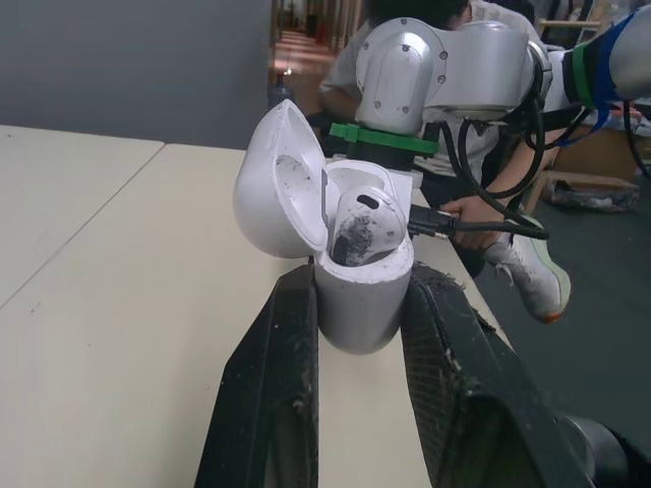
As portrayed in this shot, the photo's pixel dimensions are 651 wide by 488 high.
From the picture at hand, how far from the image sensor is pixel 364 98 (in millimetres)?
259

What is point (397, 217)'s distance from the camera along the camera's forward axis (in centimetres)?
8.1

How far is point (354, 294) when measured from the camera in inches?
2.99

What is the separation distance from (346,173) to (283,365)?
6.3 cm

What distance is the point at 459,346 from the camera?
6.4cm

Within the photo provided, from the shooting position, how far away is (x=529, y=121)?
11.87 inches

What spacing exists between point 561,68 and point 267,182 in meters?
0.323

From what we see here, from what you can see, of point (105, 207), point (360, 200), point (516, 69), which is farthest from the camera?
point (105, 207)

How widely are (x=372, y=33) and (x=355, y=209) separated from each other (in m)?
0.215

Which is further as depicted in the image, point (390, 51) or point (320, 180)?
point (390, 51)

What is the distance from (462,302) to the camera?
74 mm

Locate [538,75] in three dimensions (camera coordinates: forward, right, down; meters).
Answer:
(0.284, 0.151, -0.120)

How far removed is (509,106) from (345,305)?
0.718 feet

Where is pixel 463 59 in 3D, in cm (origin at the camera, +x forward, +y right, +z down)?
(23.4, 8.0, -10.8)

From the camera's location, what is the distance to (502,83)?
9.26 inches

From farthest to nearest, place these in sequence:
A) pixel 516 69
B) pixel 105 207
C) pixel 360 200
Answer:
1. pixel 105 207
2. pixel 516 69
3. pixel 360 200

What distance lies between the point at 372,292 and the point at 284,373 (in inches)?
0.91

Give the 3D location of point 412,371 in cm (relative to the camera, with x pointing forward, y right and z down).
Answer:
(7.8, 1.6, 2.5)

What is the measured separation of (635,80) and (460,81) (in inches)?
5.48

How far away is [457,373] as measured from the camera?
0.199 ft

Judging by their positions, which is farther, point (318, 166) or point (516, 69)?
point (516, 69)

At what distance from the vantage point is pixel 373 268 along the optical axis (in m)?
0.077
